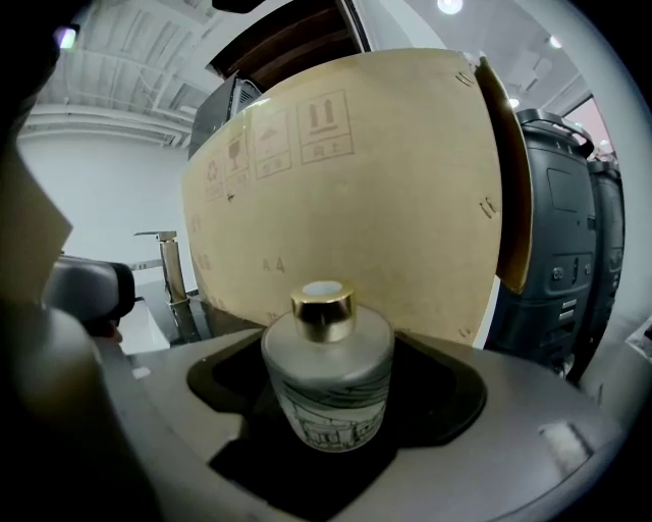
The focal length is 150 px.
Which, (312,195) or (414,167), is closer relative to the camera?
(414,167)

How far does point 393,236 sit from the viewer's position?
0.12m

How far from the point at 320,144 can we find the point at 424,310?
0.590ft

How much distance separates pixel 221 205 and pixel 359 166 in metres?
0.19

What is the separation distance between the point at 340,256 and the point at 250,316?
19.2 centimetres

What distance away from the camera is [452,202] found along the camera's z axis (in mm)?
99

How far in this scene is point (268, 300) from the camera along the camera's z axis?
19.7 centimetres

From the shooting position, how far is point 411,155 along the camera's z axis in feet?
0.33

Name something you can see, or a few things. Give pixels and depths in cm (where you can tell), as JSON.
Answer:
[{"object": "large cardboard box", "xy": [358, 184], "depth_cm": 11.9}, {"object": "bottle", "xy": [329, 380]}]

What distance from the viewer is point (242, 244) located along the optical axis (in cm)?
18.4

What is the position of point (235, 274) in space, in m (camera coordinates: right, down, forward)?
(-0.141, 0.025, 0.209)

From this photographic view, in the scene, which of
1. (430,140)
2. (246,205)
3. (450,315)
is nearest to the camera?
(430,140)

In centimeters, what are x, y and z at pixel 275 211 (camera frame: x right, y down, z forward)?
(-5.6, -4.9, 15.2)

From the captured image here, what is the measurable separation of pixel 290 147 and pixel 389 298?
17.2 centimetres

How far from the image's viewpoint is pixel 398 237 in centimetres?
12.0

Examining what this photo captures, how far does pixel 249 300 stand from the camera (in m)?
0.21

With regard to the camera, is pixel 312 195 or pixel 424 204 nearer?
pixel 424 204

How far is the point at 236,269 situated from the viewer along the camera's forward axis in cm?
20.5
